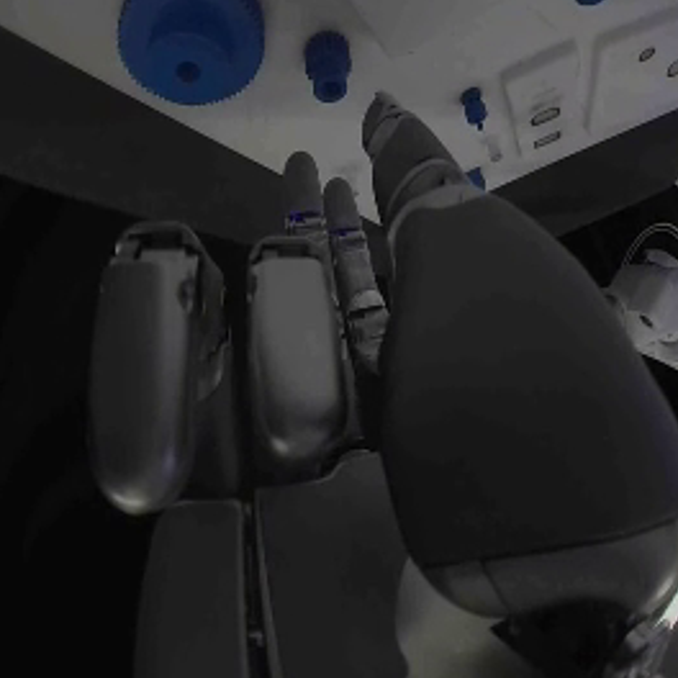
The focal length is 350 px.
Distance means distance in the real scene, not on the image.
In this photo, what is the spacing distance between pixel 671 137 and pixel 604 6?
11.87 inches

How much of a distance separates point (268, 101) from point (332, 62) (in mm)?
51

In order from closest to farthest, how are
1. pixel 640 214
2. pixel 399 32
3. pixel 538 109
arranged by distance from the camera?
pixel 399 32
pixel 538 109
pixel 640 214

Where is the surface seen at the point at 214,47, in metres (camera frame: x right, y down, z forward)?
(-0.052, -0.082, 0.107)

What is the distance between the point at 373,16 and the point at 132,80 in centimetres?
11.8

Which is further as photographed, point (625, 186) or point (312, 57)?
point (625, 186)

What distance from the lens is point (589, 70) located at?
152mm

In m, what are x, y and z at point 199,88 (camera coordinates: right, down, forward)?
(-0.063, -0.078, 0.124)

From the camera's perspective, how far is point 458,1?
0.104 metres

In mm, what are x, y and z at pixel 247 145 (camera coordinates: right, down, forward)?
(-60, -92, 198)

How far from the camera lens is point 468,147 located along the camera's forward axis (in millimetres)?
235

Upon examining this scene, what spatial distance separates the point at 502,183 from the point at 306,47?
255 mm

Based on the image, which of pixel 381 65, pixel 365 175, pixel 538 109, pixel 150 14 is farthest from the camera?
pixel 365 175

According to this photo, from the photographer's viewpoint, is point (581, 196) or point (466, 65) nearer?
point (466, 65)

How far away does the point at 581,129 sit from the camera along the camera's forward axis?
0.704 ft

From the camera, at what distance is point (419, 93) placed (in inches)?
6.87

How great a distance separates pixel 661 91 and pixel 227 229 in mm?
397

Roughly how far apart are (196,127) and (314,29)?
0.087 metres

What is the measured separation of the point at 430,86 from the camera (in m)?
0.169

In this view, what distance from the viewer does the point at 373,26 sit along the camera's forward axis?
11.8cm

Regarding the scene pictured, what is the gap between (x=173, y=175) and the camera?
0.706 ft

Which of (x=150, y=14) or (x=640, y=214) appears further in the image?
(x=640, y=214)

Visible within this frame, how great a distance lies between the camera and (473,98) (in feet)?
0.565
